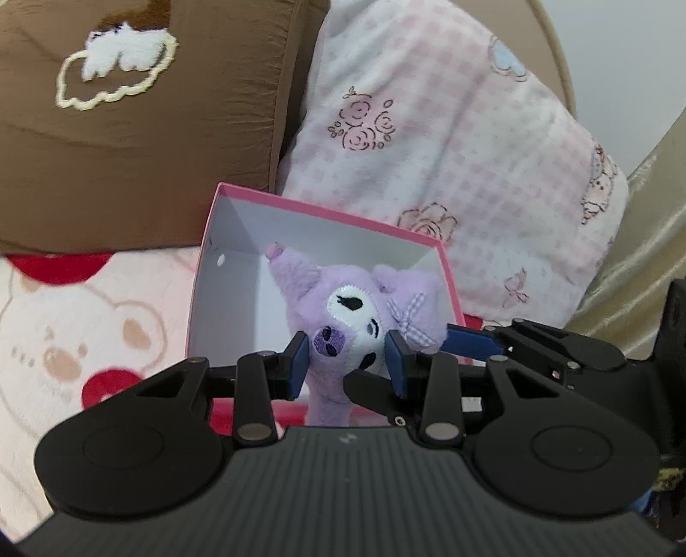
When the purple plush toy located at (343, 309) and point (364, 492) are compared by distance to the camera, the closer is point (364, 492).
From where the picture was taken, point (379, 115) is about 32.6 cm away.
The camera is separated from the open pink box located at (324, 214) by 34.7 cm.
The segment joining the purple plush toy located at (343, 309) and the open pink box located at (324, 214) has a length of 21.2 cm.
Point (226, 276) and point (533, 249) differ in depth, and the closer of them is point (226, 276).
Relative to the camera, point (497, 268) sits at a depth of 46.8 cm.
Judging by eye, point (388, 387) is 11.9 cm from the camera.
